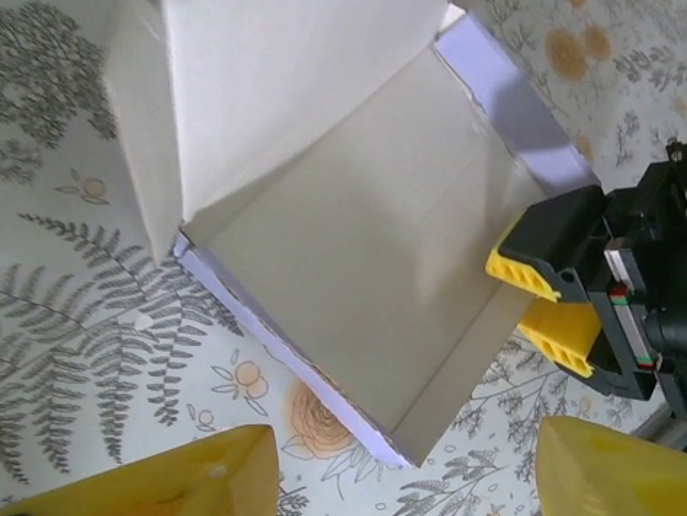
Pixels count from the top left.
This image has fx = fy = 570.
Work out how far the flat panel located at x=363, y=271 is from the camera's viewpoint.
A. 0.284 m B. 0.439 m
A
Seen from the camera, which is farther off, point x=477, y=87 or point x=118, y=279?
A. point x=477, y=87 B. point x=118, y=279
A
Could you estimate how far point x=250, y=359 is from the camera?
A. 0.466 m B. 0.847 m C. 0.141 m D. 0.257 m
D
